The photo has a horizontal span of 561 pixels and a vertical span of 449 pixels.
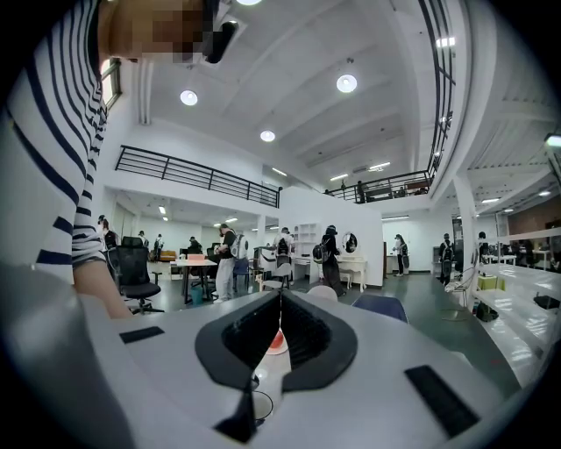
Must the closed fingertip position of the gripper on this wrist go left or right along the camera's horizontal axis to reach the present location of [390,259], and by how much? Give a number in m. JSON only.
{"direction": "right", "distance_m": 4.227}

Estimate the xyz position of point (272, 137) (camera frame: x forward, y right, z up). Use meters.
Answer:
(3.991, -0.302, 2.914)

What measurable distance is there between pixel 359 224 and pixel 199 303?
4124 millimetres

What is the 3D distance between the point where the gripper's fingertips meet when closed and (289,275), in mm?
2464

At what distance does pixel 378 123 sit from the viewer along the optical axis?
380.3cm

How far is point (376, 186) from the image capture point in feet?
14.331

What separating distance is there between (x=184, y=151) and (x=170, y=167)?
0.764 metres

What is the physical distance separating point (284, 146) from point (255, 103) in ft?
8.419

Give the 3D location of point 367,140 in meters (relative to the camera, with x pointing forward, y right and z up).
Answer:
(4.803, 3.927, 3.772)

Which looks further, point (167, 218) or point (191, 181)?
point (167, 218)

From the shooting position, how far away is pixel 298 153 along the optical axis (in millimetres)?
6247

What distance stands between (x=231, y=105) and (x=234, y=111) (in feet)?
0.905

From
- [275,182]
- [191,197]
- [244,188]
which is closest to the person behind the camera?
[191,197]

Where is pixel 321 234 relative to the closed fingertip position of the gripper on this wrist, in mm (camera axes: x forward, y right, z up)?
(3942, 1266, -286)

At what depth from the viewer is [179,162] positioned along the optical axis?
10.710 feet

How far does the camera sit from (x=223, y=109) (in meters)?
3.647

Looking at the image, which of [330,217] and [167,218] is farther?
[167,218]

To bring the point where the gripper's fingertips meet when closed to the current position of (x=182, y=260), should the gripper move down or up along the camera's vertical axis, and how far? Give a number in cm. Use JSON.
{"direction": "down", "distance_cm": 59.3}

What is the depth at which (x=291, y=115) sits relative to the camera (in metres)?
4.142

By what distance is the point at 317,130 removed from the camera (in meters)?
4.786

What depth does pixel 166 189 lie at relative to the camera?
9.636 ft

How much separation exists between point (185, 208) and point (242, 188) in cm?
229.6

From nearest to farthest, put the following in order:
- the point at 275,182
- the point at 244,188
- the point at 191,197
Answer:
the point at 191,197 → the point at 244,188 → the point at 275,182

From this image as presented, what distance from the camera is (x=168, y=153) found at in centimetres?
305.0

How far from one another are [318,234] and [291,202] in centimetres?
173.3

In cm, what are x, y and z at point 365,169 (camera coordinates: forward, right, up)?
(632.6, 470.5, 300.5)
